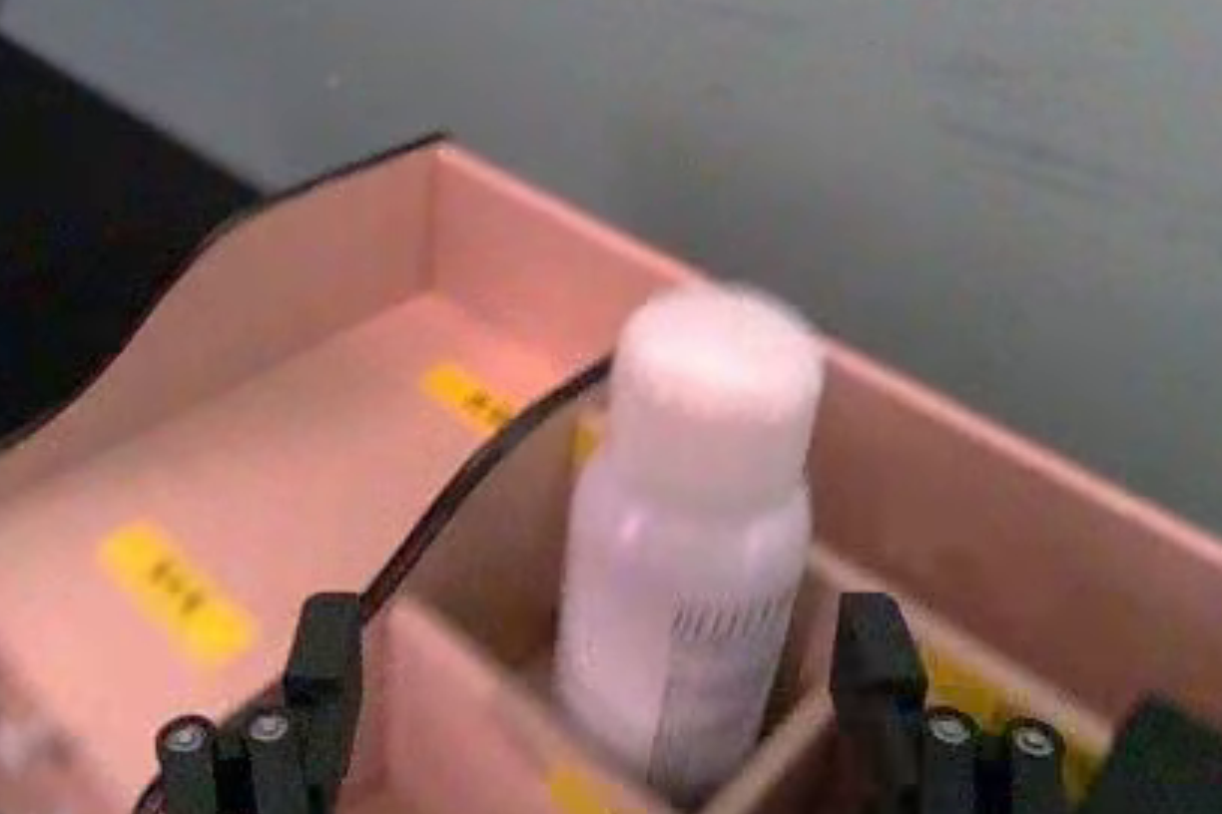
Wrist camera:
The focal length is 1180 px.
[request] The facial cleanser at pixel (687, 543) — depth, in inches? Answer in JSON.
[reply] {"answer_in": 7.9}
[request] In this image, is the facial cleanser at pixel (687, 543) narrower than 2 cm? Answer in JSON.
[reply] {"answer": false}
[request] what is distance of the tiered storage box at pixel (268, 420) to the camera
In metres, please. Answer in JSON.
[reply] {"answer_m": 0.336}
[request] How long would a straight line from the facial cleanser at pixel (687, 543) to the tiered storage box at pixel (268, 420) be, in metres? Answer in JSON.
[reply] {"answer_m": 0.170}
